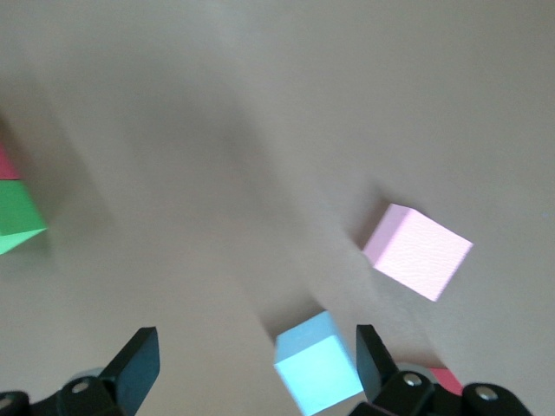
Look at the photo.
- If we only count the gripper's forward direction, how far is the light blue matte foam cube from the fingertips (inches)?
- Roughly 5 in.
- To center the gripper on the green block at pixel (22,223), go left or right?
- Left, I think.
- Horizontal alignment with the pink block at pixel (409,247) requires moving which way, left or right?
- Confirmed: right.
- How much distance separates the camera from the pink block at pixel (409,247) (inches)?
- I'd say 11 in.
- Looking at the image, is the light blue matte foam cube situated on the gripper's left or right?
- For the light blue matte foam cube, it's right.
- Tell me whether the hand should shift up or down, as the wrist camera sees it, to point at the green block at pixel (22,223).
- Head up to aim at the green block at pixel (22,223).
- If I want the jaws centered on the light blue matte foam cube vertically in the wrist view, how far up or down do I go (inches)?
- Should be 4 in down.
